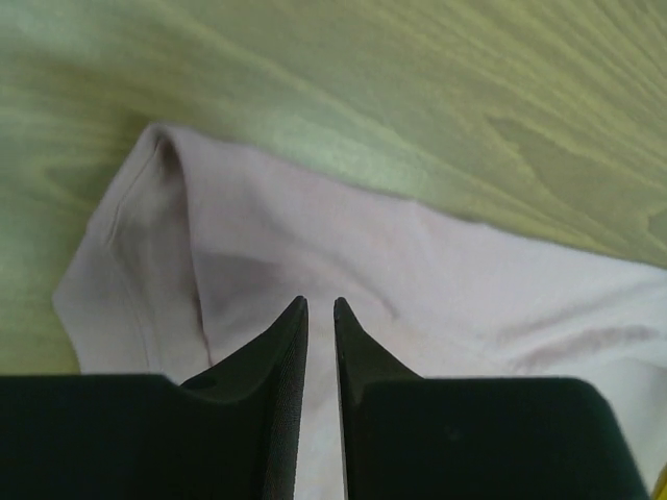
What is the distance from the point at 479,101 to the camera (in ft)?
0.630

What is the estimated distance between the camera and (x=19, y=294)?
133 mm

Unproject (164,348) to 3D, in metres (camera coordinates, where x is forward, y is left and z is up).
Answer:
(0.162, 0.069, -0.037)

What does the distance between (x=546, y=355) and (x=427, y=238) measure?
159 mm

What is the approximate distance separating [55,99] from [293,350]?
0.103 metres

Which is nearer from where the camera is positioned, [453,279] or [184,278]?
[184,278]

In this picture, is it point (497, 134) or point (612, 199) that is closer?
point (497, 134)

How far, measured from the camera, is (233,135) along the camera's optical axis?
147 millimetres

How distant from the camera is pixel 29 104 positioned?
0.387 feet

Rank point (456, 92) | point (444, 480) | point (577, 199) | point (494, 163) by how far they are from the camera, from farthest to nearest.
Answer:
point (577, 199), point (494, 163), point (456, 92), point (444, 480)

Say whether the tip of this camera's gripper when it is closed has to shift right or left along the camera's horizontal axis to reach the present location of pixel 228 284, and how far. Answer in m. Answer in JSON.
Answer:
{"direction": "left", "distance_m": 0.038}

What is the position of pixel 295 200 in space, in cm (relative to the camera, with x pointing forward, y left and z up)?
(16.6, 1.7, 2.2)

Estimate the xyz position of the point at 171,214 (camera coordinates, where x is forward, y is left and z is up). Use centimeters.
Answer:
(14.6, 5.9, 1.5)

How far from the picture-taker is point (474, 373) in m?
0.258

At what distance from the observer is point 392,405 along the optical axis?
0.105ft

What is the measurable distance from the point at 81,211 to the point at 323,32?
0.346ft

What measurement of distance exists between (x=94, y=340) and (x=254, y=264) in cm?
6.5

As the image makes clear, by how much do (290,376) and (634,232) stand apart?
30.7 centimetres

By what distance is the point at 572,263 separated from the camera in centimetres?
26.6

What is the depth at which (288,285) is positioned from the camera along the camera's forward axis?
17.9 centimetres

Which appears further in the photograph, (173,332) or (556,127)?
(556,127)

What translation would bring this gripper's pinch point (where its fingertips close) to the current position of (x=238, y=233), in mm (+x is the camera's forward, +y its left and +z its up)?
(11, 32, 27)

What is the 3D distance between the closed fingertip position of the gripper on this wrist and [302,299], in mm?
9

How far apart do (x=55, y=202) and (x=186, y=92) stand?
5.5 centimetres

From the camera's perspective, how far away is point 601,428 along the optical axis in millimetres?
31

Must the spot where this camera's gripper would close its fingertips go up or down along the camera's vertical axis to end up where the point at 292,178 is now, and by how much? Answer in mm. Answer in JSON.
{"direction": "up", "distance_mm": 49}

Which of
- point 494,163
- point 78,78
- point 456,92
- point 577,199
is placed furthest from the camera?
point 577,199
